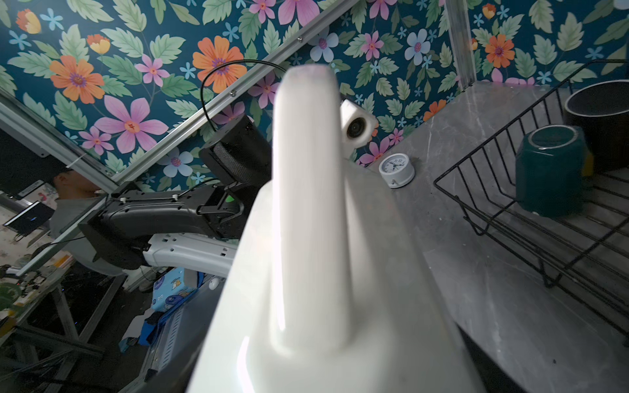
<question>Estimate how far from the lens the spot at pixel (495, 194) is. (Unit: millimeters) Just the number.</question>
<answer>435</answer>
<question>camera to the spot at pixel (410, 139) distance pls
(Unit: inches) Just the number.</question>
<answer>27</answer>
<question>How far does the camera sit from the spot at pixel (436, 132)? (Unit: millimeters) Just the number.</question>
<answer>647</answer>
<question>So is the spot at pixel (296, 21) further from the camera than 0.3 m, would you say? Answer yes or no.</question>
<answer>Yes.</answer>
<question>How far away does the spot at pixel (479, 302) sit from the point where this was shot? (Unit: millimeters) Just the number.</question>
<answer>336</answer>
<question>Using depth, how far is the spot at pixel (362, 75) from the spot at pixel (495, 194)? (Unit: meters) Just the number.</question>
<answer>0.46</answer>
